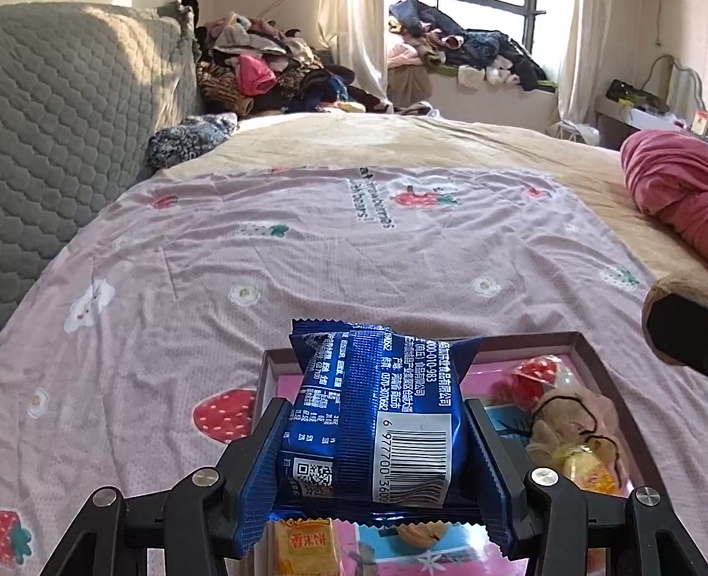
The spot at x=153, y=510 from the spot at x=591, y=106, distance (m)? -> Straight line: 3.277 meters.
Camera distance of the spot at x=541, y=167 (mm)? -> 883 millimeters from the camera.
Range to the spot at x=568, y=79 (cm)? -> The spot at x=568, y=79 sits about 204.0 centimeters away.
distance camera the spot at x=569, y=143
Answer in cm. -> About 126.7 centimeters.
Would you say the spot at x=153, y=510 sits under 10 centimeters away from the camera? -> yes
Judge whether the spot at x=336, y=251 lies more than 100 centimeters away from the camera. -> no
